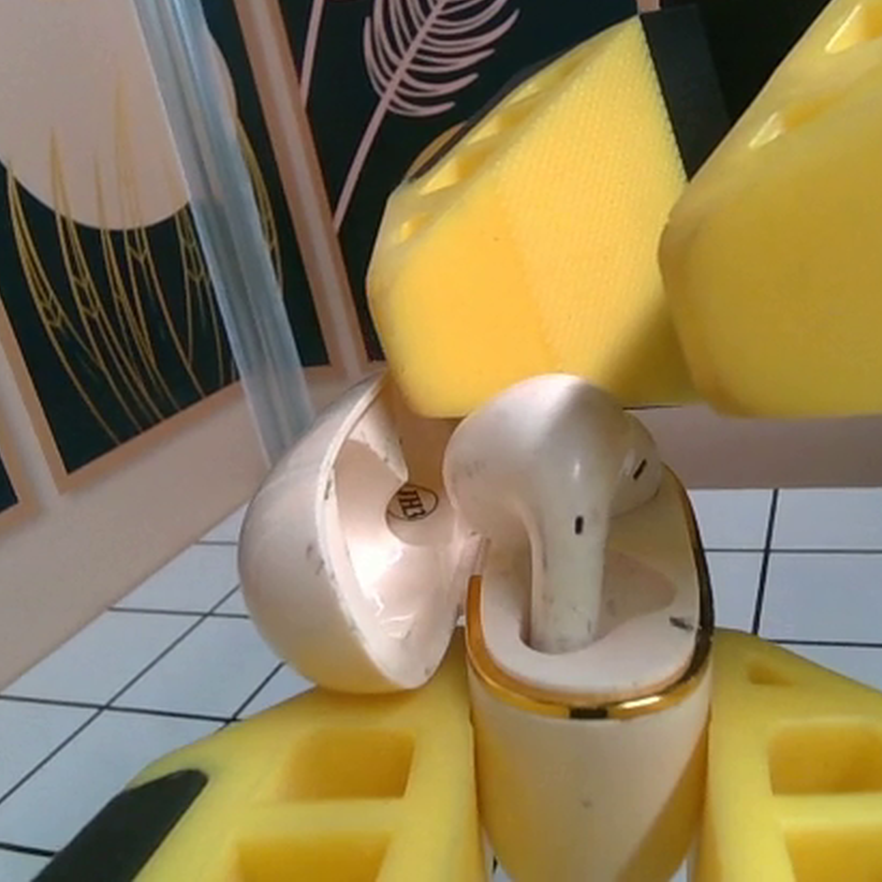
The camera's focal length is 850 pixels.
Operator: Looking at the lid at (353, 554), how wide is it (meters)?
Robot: 0.02 meters
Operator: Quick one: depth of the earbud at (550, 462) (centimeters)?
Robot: 7 centimeters
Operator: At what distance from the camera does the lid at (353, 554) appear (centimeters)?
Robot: 7 centimeters
